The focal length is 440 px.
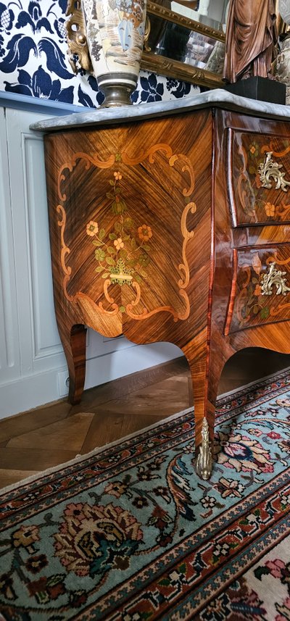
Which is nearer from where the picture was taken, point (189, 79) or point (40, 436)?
point (40, 436)

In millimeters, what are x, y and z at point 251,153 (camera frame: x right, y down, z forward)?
(173, -255, 718)

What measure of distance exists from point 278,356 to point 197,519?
2.94 ft

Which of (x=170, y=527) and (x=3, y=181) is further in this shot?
(x=3, y=181)

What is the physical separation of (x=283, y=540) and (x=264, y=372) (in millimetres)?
711

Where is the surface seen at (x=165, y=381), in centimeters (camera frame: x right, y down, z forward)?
(6, 20, 125)

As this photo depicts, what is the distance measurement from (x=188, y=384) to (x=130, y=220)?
1.90 ft

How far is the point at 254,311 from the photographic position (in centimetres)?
79

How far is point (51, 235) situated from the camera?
3.31 ft

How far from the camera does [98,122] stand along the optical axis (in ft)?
2.56

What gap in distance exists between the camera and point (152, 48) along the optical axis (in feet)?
3.77

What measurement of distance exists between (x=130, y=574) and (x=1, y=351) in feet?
1.90

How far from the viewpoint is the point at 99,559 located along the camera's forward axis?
1.99 ft

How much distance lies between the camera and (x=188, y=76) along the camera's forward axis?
1245mm

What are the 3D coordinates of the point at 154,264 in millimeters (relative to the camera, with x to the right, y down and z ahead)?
(17, -83, 788)

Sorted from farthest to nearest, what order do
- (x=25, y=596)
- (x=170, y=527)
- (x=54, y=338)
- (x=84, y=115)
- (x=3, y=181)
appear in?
1. (x=54, y=338)
2. (x=3, y=181)
3. (x=84, y=115)
4. (x=170, y=527)
5. (x=25, y=596)

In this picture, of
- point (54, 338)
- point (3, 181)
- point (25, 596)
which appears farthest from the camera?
point (54, 338)

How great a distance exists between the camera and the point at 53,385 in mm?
1116

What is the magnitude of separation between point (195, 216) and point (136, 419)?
20.8 inches

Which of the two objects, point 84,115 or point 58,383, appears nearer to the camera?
point 84,115

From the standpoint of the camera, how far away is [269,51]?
3.46ft

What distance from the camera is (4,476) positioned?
802mm

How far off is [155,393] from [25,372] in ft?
1.12
